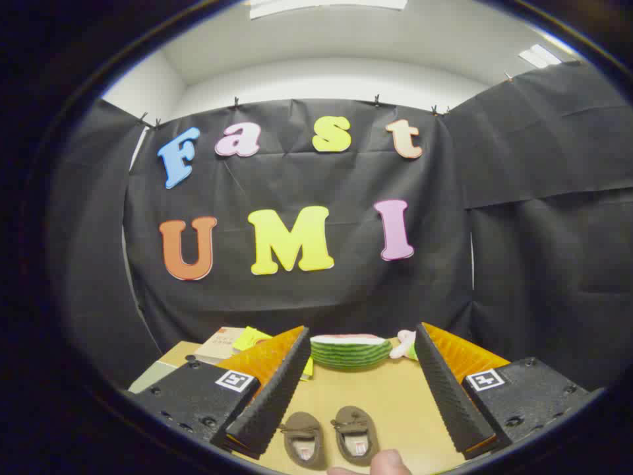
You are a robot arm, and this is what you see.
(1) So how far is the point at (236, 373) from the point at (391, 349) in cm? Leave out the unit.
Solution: 71.2
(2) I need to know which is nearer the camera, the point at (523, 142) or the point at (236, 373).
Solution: point at (236, 373)
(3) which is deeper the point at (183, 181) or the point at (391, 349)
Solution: point at (183, 181)
